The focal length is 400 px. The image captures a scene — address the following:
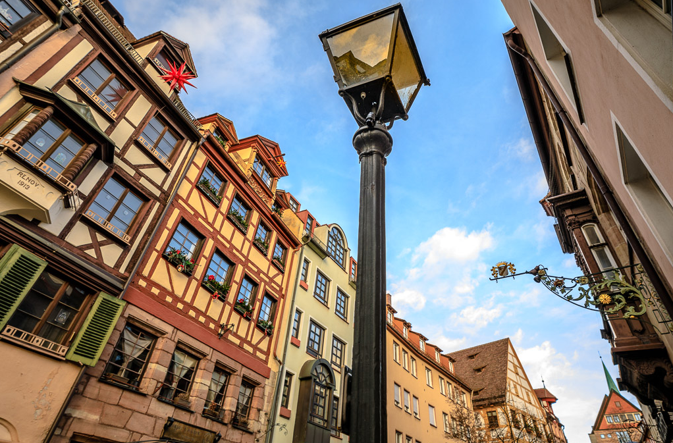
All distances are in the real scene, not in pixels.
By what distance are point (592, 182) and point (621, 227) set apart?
3.45 metres

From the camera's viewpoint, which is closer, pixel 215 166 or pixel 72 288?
pixel 72 288

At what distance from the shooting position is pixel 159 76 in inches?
568

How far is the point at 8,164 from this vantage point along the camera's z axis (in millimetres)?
8516

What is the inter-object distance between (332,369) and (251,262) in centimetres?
534

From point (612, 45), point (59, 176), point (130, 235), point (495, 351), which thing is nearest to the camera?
point (612, 45)

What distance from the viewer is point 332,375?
15.9 m

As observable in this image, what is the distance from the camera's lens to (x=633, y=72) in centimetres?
326

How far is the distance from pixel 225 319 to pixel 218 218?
3.51 m

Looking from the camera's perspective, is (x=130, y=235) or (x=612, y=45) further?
(x=130, y=235)

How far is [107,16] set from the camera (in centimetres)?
1256

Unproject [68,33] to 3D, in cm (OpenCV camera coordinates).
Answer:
(-701, -496, 1112)

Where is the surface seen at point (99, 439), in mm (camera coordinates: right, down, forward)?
(-5104, 4724, 9297)

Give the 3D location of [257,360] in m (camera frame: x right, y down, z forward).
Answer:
(-2.73, 4.92, 14.64)

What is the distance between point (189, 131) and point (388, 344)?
1675 centimetres

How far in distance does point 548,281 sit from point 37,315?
33.9ft

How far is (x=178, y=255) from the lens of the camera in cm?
1242

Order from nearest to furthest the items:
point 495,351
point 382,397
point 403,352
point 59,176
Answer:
point 382,397 < point 59,176 < point 403,352 < point 495,351

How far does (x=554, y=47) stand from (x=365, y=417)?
8.29 meters

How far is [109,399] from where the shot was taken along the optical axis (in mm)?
9664

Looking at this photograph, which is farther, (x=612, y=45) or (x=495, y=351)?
(x=495, y=351)

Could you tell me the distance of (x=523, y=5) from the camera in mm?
7761

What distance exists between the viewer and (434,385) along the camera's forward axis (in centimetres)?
2828
